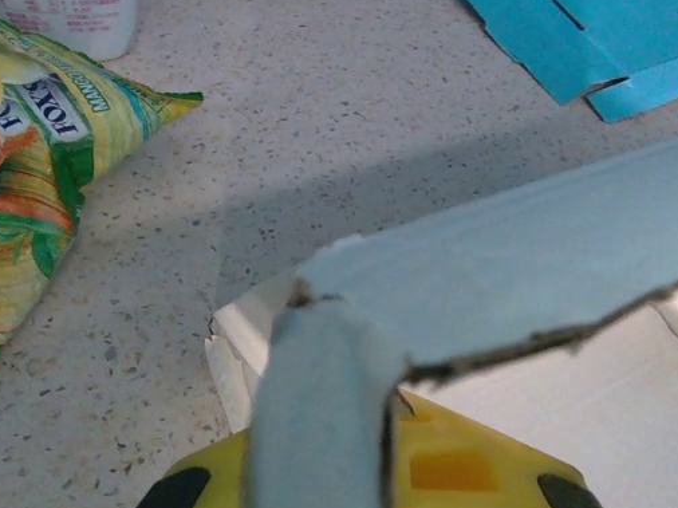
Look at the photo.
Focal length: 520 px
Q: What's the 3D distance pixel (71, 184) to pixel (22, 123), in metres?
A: approx. 0.025 m
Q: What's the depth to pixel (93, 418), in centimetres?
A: approx. 17.6 cm
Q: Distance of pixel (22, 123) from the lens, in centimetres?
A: approx. 17.5 cm
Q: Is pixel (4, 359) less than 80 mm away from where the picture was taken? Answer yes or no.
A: no
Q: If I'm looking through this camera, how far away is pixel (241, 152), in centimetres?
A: approx. 24.9 cm
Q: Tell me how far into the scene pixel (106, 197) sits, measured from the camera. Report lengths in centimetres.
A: approx. 22.2 cm
